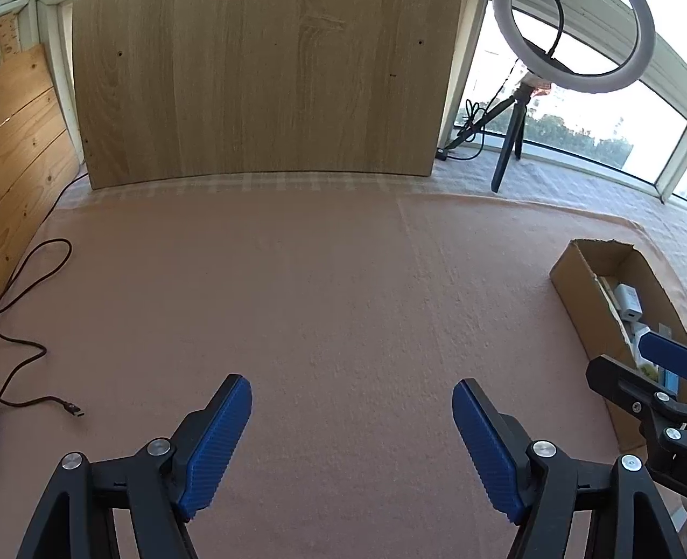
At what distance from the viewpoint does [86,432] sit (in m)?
0.205

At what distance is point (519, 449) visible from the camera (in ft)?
0.231

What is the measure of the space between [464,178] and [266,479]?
0.514 metres

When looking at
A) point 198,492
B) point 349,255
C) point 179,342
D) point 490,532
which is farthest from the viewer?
point 349,255

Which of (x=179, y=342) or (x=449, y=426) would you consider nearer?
(x=449, y=426)

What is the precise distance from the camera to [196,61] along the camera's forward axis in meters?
0.340

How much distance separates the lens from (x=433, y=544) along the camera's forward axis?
18.5 centimetres

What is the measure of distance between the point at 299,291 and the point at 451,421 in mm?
189

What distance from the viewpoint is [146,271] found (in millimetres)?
326

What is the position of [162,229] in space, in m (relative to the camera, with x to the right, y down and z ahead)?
(-0.227, -0.064, 0.370)

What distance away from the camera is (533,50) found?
36.4cm

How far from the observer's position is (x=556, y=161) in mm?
631

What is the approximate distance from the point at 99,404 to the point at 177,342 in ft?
0.333

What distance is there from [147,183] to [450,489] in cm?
54.7

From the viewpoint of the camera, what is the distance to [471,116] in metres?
0.507

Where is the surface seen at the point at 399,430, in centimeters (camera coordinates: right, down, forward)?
(4.5, 12.2, 24.7)

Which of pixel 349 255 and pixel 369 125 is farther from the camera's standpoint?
pixel 369 125
